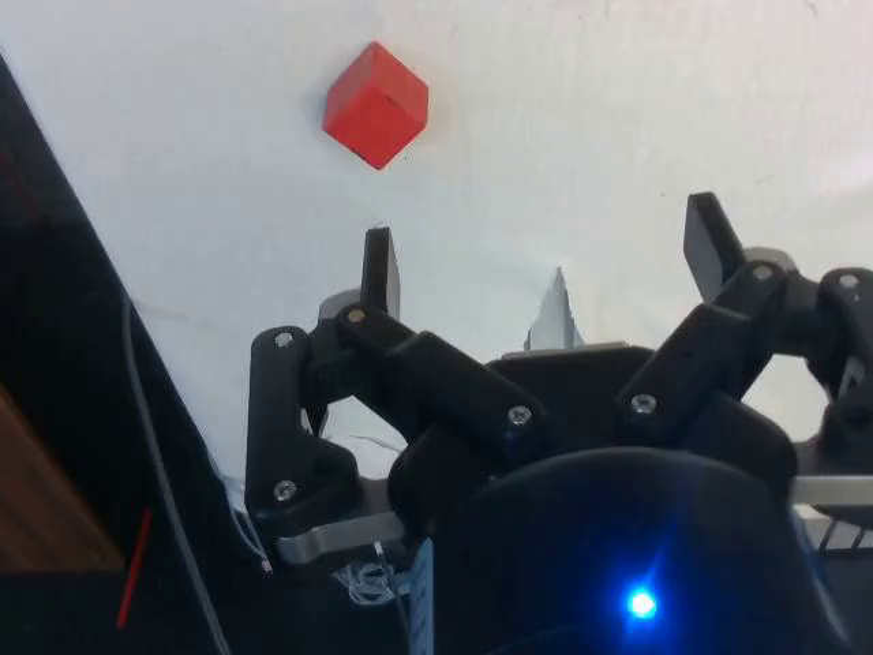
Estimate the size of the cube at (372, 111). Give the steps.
Physical size ≈ 6.6 cm
Edges: (345, 143), (409, 70)
Size in pixels = sqrt((409 - 345)^2 + (143 - 70)^2) = 97 px
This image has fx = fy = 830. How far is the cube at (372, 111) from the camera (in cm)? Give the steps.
Depth = focal length * physical size / size in pixels = 830 * 6.6 / 97 = 56.5 cm
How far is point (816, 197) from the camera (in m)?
0.644
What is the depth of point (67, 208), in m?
1.624
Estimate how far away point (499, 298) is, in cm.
72.5
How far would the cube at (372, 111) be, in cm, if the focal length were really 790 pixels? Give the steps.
Depth = focal length * physical size / size in pixels = 790 * 6.6 / 97 = 53.8 cm
